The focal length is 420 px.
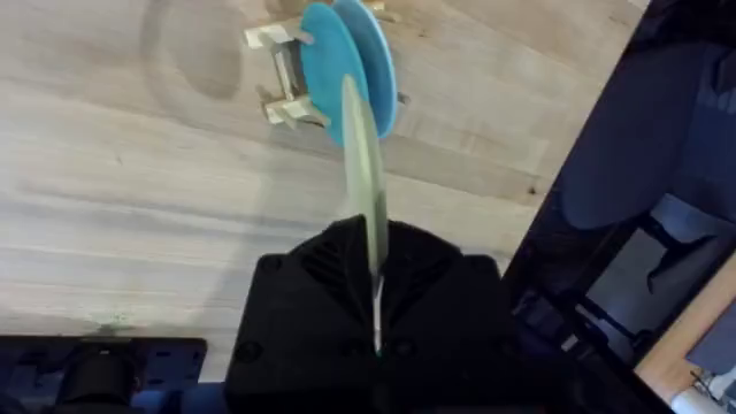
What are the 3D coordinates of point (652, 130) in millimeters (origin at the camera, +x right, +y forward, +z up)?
(805, 1211, 203)

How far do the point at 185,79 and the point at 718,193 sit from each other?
1.491 m

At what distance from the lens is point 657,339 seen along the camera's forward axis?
136.6 cm

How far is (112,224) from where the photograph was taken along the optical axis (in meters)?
0.388

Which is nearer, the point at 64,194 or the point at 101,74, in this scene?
the point at 101,74

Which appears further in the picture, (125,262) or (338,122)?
(125,262)

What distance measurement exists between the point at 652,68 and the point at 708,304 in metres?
0.814

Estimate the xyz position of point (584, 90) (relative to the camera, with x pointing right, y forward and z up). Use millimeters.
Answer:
(268, 533, 140)

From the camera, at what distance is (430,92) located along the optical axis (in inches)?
17.79

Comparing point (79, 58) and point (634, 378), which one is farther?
point (634, 378)

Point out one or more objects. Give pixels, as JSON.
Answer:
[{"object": "pale yellow-green round plastic plate", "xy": [365, 173]}]

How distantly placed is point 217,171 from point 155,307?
6.51 inches

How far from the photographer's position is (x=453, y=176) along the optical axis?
0.514m

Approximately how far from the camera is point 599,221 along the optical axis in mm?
1306

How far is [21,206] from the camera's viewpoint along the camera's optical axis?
0.354 meters

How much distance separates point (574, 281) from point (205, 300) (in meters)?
2.227

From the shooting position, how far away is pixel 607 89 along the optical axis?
1.080 m

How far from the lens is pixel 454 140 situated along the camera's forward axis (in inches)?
19.37
